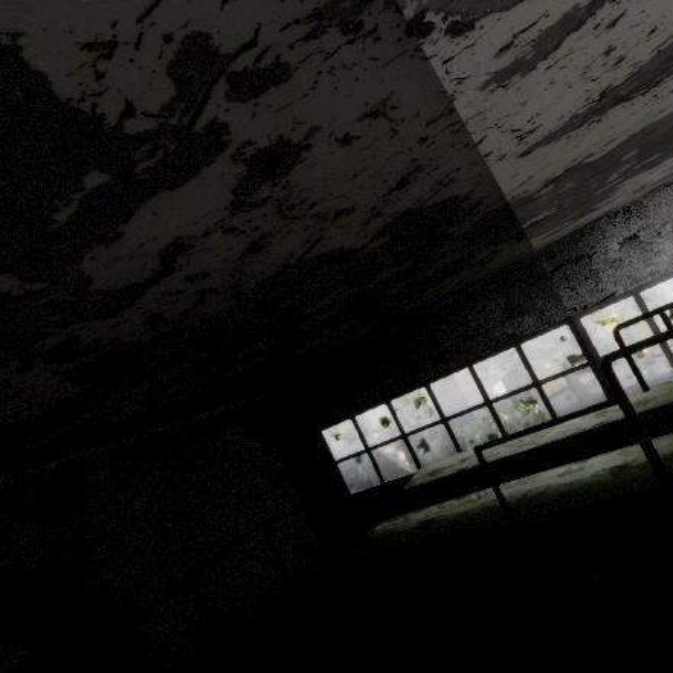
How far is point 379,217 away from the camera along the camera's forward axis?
4.43 metres

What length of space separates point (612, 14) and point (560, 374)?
37.2 feet

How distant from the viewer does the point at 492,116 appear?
358cm

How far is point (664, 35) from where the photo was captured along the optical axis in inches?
148

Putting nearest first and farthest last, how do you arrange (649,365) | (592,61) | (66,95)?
(66,95)
(592,61)
(649,365)

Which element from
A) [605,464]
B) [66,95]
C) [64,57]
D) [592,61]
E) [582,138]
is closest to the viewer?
[64,57]

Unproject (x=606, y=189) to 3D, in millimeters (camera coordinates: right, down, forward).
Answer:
(4376, -2382, 8882)

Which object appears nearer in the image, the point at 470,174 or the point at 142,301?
the point at 142,301

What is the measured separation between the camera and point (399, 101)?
2756mm

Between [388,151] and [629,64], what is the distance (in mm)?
2019

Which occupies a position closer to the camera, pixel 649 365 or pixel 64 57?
pixel 64 57

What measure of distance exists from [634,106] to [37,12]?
5194 mm

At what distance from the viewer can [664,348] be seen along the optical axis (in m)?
12.4

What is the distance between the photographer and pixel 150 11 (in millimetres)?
1503

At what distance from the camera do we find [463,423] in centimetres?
3947

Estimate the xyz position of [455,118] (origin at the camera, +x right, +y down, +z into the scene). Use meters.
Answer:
(0.72, -1.36, 3.31)

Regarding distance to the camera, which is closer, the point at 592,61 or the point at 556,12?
the point at 556,12

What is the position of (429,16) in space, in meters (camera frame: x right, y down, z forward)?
(0.37, -1.34, 2.23)

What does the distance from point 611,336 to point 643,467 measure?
94.7ft

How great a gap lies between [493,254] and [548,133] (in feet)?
18.0

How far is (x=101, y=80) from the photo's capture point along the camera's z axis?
1625 millimetres

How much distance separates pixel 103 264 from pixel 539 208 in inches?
259

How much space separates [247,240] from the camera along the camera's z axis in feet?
11.4
